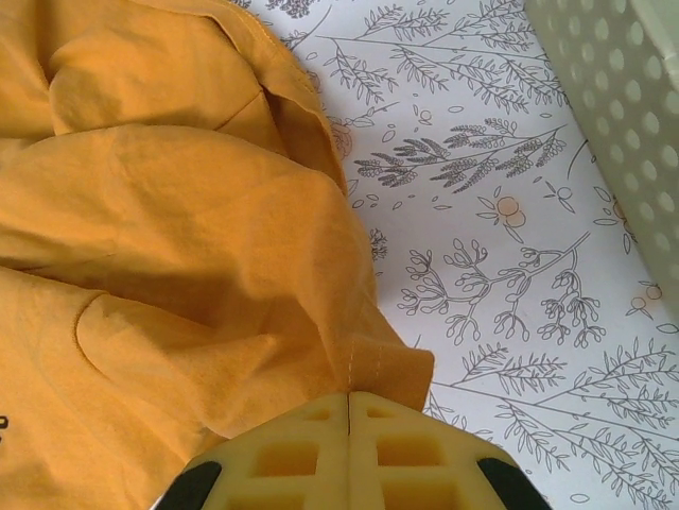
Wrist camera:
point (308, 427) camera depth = 3 inches
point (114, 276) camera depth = 9 inches
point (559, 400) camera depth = 8 inches
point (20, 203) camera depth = 9 inches
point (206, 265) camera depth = 8 inches
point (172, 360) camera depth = 7 inches
